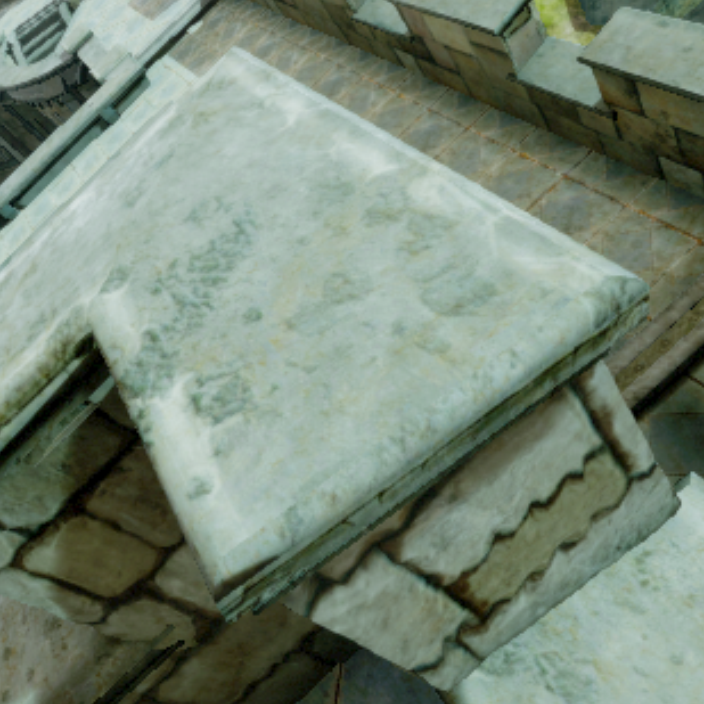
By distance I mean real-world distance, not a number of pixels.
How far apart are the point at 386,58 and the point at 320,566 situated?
12507 mm

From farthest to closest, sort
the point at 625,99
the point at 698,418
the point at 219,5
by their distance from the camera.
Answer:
1. the point at 219,5
2. the point at 625,99
3. the point at 698,418

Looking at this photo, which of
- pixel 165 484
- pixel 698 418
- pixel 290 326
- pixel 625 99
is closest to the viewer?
pixel 165 484

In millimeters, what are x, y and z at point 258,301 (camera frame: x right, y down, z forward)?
(-158, -85, 1191)

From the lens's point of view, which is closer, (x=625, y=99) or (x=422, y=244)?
(x=422, y=244)

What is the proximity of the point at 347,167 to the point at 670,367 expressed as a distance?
6.78 m

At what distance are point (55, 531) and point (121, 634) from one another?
0.48m

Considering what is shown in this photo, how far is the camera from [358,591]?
117 centimetres

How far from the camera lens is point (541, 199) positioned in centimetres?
952

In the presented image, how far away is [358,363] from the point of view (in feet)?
3.45

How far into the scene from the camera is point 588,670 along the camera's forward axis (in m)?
1.51

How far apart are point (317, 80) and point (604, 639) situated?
507 inches

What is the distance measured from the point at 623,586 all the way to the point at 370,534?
0.69m

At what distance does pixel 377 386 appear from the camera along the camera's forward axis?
1.02 metres

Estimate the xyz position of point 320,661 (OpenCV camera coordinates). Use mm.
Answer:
(-126, 963, 2471)

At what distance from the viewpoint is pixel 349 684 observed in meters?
2.51

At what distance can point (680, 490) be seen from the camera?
165 cm

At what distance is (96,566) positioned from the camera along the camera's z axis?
5.53 ft

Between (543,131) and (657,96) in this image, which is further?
(543,131)

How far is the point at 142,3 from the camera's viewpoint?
18437 millimetres

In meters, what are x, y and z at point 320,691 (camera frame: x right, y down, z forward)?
(-0.13, 1.08, 2.54)

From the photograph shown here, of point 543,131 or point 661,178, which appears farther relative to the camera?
point 543,131

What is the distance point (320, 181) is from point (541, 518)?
0.69 meters
